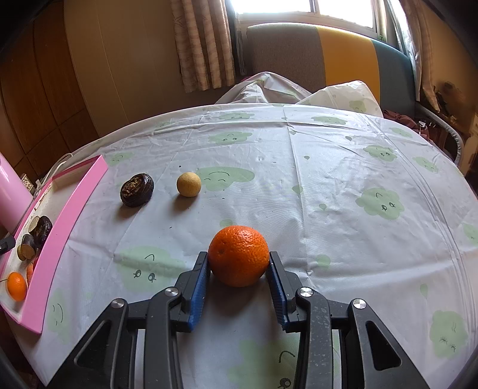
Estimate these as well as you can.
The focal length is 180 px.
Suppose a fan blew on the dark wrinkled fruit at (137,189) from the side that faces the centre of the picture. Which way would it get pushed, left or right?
left
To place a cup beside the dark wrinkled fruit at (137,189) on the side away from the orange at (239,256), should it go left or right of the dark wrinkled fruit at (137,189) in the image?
left
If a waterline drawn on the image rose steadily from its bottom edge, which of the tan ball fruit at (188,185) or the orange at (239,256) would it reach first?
the orange
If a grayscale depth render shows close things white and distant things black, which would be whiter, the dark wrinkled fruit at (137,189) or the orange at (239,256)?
the orange
